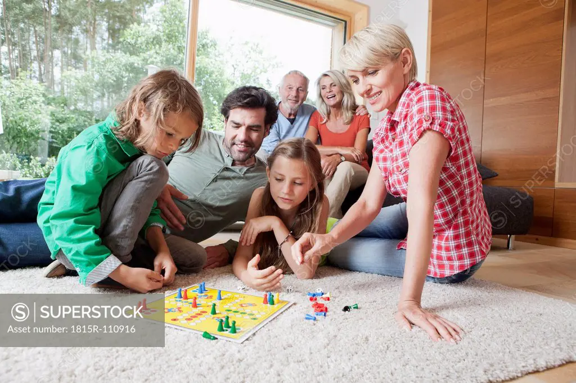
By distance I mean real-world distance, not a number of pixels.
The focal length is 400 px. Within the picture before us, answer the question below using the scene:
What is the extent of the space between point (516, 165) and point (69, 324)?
288 cm

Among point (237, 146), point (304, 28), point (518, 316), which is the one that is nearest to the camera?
point (518, 316)

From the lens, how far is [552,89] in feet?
8.38

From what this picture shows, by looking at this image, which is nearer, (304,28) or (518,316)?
(518,316)

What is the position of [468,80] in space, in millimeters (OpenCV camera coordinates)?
(1447, -896, 3172)

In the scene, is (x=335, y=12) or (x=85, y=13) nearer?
(x=85, y=13)

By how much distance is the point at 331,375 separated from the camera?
2.14ft

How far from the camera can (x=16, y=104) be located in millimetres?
2650

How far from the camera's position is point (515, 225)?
2354 mm

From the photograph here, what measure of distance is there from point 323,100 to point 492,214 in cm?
123

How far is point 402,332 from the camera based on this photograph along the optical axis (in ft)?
2.77

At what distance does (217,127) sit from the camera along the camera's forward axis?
133 inches

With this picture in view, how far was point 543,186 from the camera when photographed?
2619 mm

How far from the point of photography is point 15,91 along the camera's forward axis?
104 inches

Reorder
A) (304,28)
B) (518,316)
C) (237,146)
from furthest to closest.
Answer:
(304,28)
(237,146)
(518,316)

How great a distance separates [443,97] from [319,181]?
0.54 metres

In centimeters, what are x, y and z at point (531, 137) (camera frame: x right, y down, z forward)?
(165, -36, 268)

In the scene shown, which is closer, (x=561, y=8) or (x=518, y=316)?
(x=518, y=316)

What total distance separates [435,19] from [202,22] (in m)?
2.05

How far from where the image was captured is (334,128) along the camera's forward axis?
2518 millimetres

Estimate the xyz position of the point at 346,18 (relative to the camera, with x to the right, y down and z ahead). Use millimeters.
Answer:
(585, -1728, 3934)

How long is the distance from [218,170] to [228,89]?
6.12 feet

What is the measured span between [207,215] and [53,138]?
1866 millimetres
